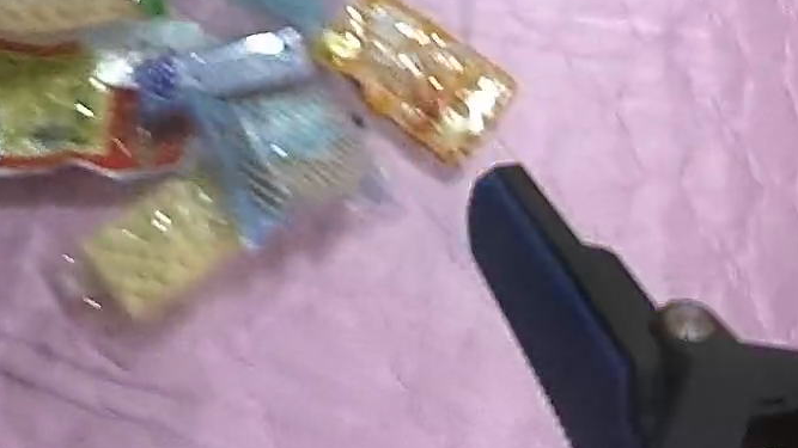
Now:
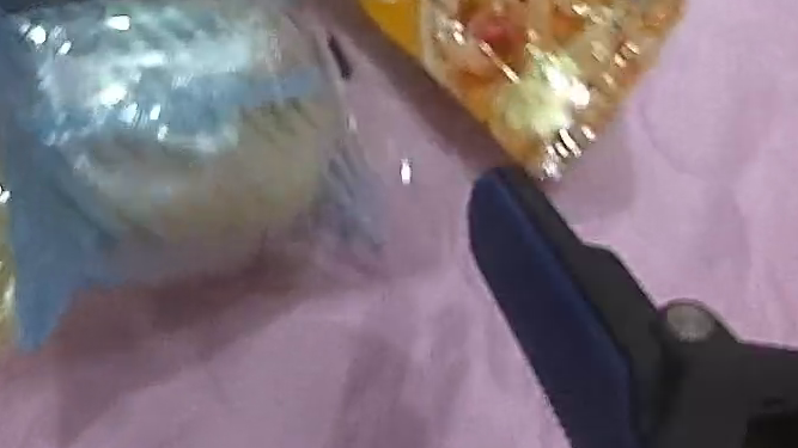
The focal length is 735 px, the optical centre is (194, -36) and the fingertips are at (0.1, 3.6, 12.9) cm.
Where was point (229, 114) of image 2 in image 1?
[323, 144]
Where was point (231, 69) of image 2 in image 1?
[321, 125]
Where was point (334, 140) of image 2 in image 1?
[364, 156]
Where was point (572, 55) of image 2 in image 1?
[462, 114]
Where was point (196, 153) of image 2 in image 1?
[314, 161]
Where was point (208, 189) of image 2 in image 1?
[321, 176]
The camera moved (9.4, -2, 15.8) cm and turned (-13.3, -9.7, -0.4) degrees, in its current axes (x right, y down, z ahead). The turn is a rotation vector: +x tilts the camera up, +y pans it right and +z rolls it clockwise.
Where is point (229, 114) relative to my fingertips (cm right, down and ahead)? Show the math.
Same point in image 1: (323, 144)
Lens distortion: small
With the camera's turn undone = (323, 144) rotated by (13.3, 9.7, 0.4) degrees = (450, -25)
Shift in x = 450 - 229 = 221 px
Pixels from centre = 450 - 194 = 256 px
Depth = (focal length × move right - pixels from centre × move ahead) / shift = (735 × 9.4 - 256 × 15.8) / 221 = (6909 - 4044.8) / 221 = 2864.2 / 221 = 13.0 cm
Right of the camera = (x - centre x) × depth / focal length = (229 - 194) × 13.0 / 735 = 0.6 cm
Down from the camera = (y - centre y) × depth / focal length = (114 - (-36)) × 13.0 / 735 = 2.7 cm
From the fingertips = (right, down, depth) - fingertips = (0.6, 2.7, 13.0) - (0.1, 3.6, 12.9) = (0.5, -0.9, 0.1) cm
Would the fingertips close on that exact spot? yes
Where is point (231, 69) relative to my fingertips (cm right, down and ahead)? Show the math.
Same point in image 1: (321, 125)
Lens distortion: small
With the camera's turn undone = (321, 125) rotated by (13.3, 9.7, 0.4) degrees = (450, -44)
Shift in x = 450 - 231 = 219 px
Pixels from centre = 450 - 194 = 256 px
Depth = (focal length × move right - pixels from centre × move ahead) / shift = (735 × 9.4 - 256 × 15.8) / 219 = (6909 - 4044.8) / 219 = 2864.2 / 219 = 13.1 cm
Right of the camera = (x - centre x) × depth / focal length = (231 - 194) × 13.1 / 735 = 0.7 cm
Down from the camera = (y - centre y) × depth / focal length = (69 - (-36)) × 13.1 / 735 = 1.9 cm
From the fingertips = (right, down, depth) - fingertips = (0.7, 1.9, 13.1) - (0.1, 3.6, 12.9) = (0.6, -1.7, 0.2) cm
Would the fingertips close on that exact spot? maybe
